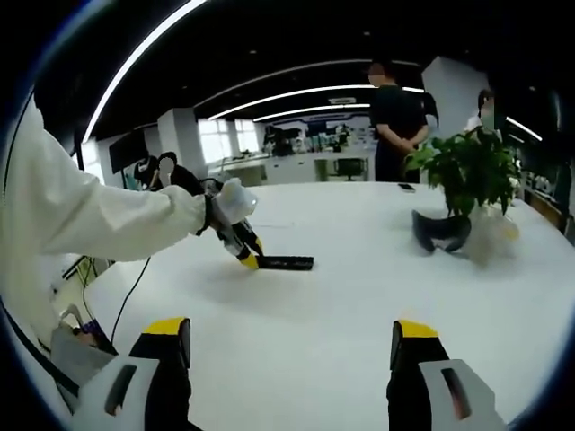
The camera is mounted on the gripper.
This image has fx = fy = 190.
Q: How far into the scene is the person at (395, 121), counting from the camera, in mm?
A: roughly 969 millimeters
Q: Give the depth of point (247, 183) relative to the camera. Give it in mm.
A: roughly 3170 millimeters
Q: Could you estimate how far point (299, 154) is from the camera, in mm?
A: roughly 2603 millimeters
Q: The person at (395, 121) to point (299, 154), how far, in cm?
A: roughly 176.6 centimeters
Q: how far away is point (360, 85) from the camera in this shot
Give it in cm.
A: roughly 302.7 centimeters
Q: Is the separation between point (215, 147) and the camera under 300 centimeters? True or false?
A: false
